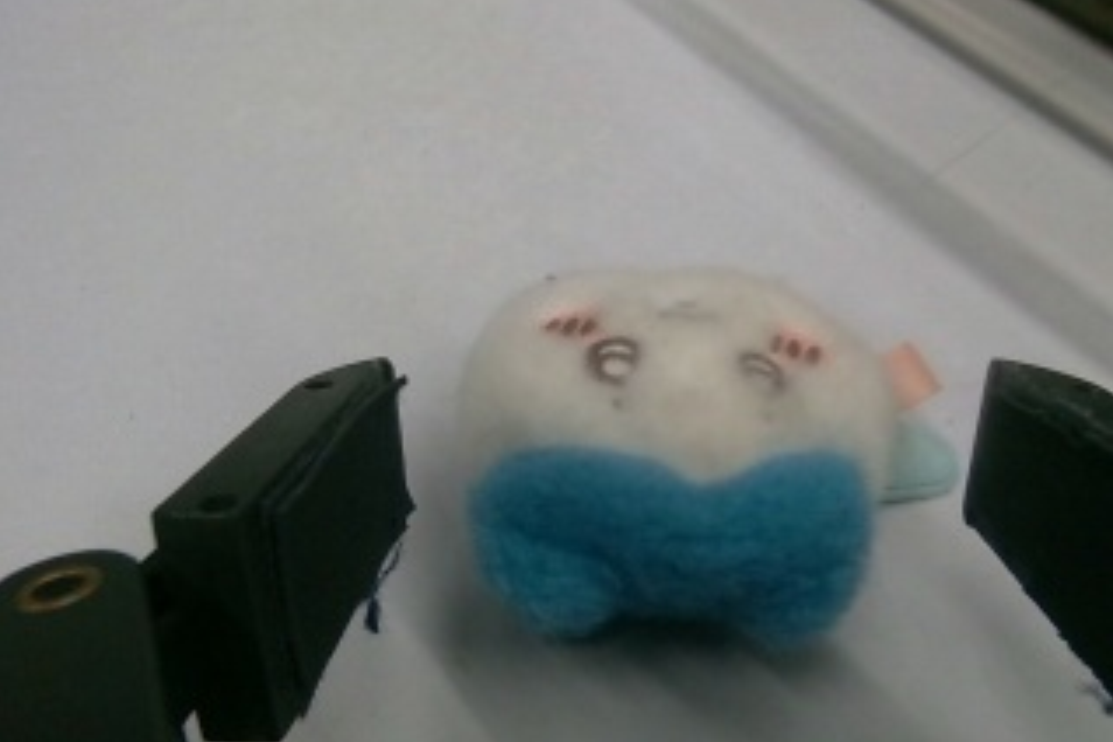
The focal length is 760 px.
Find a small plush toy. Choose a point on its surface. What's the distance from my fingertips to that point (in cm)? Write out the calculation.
Where the fingertips would meet: pixel (685, 425), depth ≈ 11.2 cm
Small plush toy: pixel (680, 453), depth ≈ 9.9 cm
Ahead = object depth - fingertip depth = 9.9 - 11.2 = -1.3 cm
Right of the fingertips ≈ -0.2 cm
Down from the fingertips ≈ 0.3 cm
Distance = √(ahead² + right² + down²) = √((-1.3)² + (-0.2)² + 0.3²) = 1.3 cm
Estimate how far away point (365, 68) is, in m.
0.183
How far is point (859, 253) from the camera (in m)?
0.168
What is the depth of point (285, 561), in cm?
6.5
